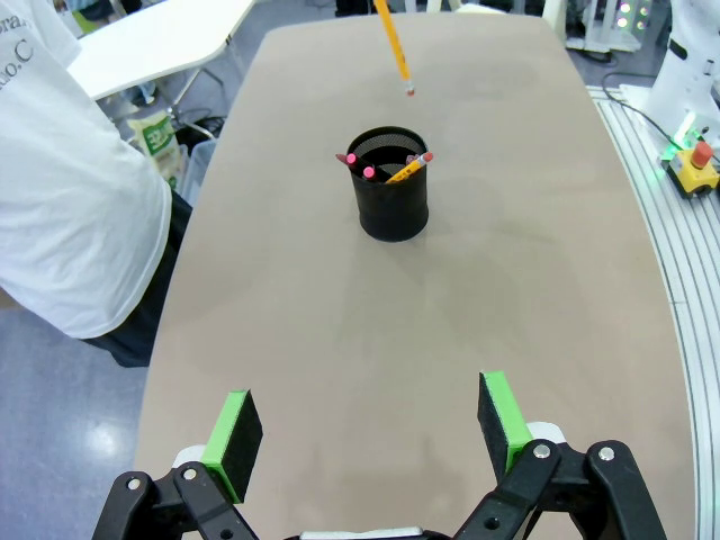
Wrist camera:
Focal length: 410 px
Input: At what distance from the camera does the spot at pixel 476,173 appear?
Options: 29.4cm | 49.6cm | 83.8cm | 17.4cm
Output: 49.6cm
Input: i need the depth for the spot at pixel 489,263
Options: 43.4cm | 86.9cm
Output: 43.4cm
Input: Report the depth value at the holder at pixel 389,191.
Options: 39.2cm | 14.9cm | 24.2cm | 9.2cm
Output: 39.2cm
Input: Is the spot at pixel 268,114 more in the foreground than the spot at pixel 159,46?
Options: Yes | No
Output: Yes
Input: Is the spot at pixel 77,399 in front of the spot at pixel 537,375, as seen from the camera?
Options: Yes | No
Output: No
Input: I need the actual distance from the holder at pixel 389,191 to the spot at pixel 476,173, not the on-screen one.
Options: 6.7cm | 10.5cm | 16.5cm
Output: 16.5cm
